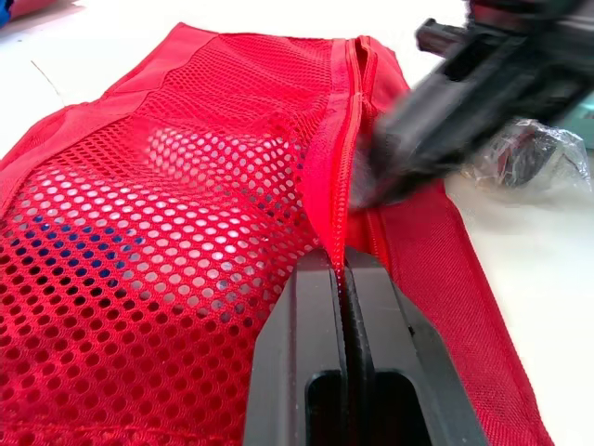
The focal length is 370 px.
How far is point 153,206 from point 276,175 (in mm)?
43

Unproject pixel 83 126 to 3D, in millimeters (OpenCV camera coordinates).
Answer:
(-92, -42, 154)

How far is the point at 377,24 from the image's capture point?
332 mm

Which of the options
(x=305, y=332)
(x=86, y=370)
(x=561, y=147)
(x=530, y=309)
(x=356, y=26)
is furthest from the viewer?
(x=356, y=26)

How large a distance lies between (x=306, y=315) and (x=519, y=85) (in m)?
0.101

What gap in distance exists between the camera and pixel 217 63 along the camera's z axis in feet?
0.714

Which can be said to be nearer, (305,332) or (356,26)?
(305,332)

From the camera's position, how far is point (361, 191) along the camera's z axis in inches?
5.08

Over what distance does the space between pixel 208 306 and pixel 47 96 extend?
0.184 metres

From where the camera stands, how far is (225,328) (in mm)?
90

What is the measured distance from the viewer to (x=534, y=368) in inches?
3.87

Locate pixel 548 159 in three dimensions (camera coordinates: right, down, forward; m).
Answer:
(0.106, -0.028, 0.153)

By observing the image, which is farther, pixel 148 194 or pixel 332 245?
pixel 148 194

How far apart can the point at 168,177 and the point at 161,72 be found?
4.23 inches

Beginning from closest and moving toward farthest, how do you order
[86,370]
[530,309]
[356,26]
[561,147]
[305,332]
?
[305,332], [86,370], [530,309], [561,147], [356,26]

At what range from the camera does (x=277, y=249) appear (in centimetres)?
10.9

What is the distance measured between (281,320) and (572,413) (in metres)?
0.081

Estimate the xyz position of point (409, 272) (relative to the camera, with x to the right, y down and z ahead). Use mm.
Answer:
(36, 15, 117)

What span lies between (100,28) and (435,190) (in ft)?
1.042

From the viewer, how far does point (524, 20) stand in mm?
104

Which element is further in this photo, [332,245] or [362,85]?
[362,85]

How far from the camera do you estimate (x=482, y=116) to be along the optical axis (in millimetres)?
113

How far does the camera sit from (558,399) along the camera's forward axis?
0.092 metres
